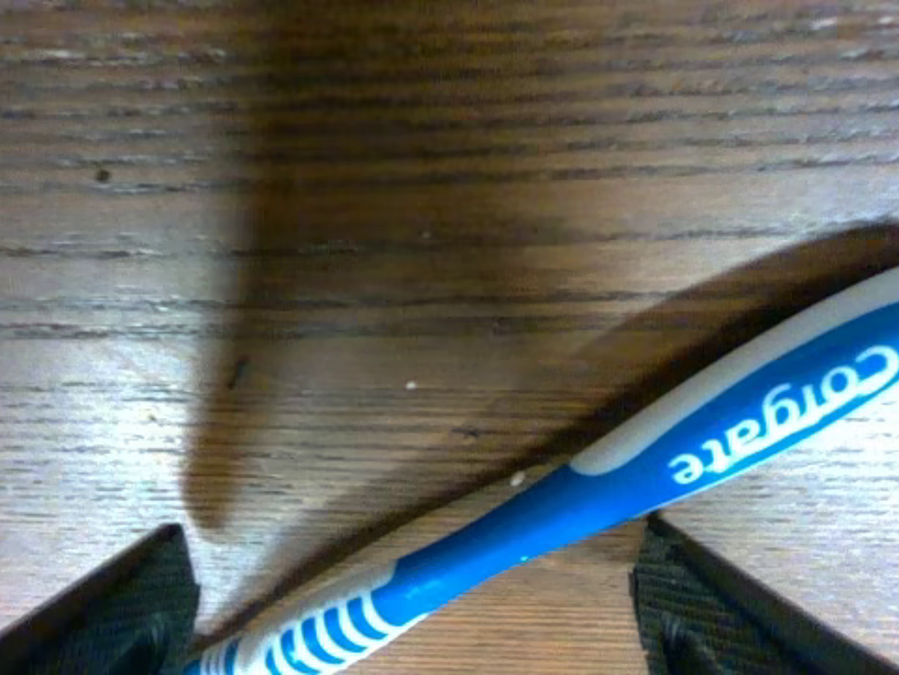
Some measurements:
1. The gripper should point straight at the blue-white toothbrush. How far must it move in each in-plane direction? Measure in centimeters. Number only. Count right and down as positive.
4.5, -4.2
